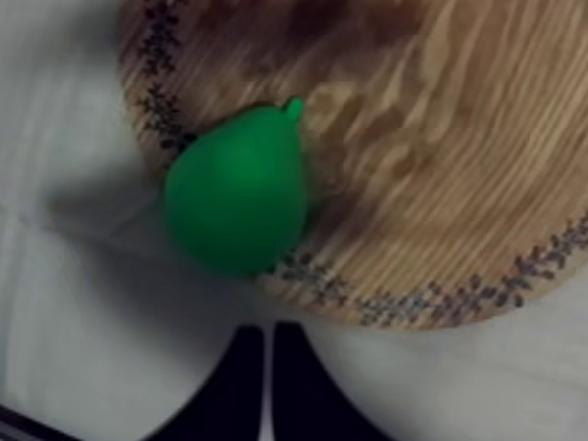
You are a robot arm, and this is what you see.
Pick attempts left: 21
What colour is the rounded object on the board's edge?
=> Bright green
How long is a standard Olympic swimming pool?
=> A standard Olympic swimming pool is 50 metres long.
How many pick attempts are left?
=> There are 21 pick attempts left.
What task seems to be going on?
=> The gripper seems to be about to pick up the rounded object at the edge of the wood-patterned board.
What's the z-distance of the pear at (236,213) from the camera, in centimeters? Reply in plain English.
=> Maybe 23.8 centimetres.
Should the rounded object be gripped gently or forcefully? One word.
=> Gently
